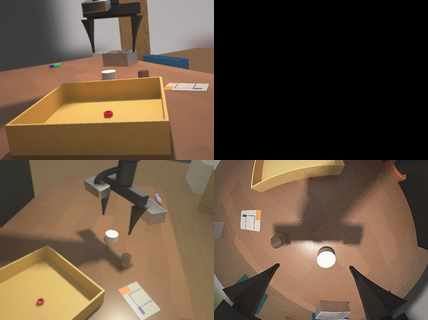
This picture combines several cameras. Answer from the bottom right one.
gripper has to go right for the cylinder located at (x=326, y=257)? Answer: Yes.
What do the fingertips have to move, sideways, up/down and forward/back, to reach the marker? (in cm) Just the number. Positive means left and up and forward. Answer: (-12.7, -37.6, +5.2)
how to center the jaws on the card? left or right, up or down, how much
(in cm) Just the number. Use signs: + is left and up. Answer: (+17.4, +7.5)
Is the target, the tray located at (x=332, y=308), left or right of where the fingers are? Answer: right
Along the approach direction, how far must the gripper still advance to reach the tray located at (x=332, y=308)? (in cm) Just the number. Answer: 3.5
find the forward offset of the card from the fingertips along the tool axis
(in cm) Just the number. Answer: 6.9
